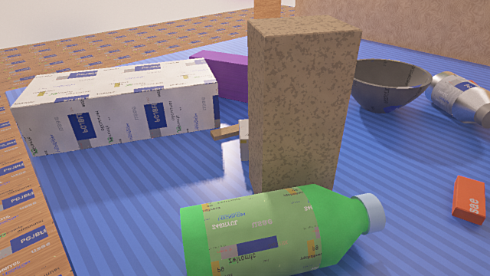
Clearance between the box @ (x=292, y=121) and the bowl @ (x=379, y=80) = 13.9 cm
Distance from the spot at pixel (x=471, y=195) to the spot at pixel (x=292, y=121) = 19.2 cm
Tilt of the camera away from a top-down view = 57°
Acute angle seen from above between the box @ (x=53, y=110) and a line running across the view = 16°
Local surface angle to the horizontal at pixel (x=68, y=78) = 0°
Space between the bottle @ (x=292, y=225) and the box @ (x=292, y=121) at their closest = 1.4 cm
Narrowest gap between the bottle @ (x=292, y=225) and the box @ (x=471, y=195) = 8.8 cm
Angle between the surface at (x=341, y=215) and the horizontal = 44°
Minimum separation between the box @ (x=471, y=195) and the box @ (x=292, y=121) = 10.7 cm
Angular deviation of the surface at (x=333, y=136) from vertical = 0°
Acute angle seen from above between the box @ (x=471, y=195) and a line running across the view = 57°
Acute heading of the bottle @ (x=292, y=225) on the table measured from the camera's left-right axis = 14°
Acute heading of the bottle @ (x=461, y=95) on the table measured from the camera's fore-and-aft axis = 6°
